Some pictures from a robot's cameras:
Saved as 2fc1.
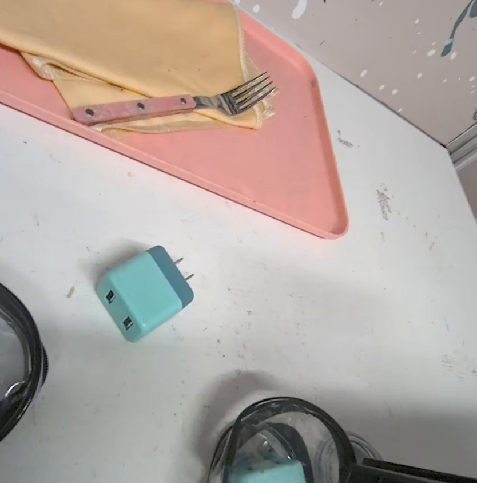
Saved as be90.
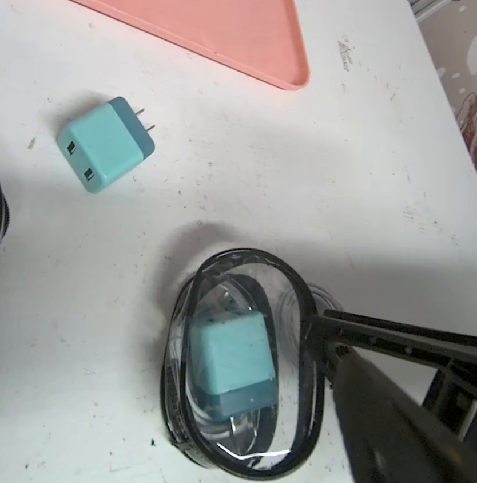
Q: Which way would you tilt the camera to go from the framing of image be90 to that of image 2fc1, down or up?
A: Up
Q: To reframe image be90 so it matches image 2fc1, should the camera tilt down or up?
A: Up
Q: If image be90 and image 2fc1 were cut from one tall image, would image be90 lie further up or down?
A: Down
